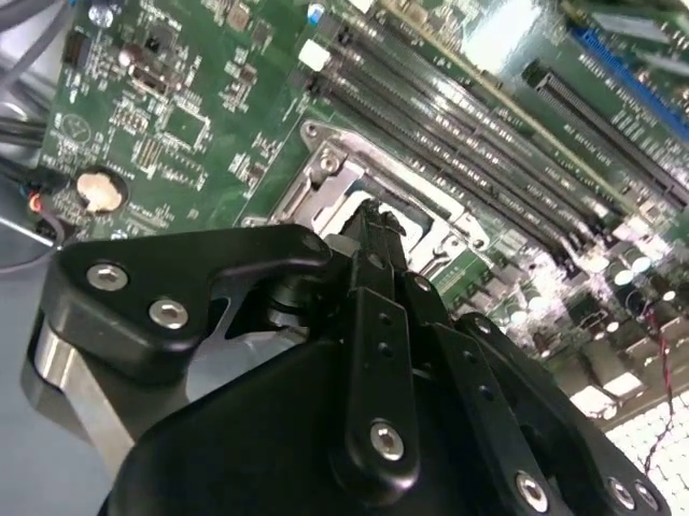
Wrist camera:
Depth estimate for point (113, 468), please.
Approx. 6.5 cm.
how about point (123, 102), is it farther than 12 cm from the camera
Yep.
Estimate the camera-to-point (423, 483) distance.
Approx. 6.6 cm.
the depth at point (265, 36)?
Approx. 15.7 cm.
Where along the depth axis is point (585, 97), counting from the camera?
Approx. 16.3 cm.
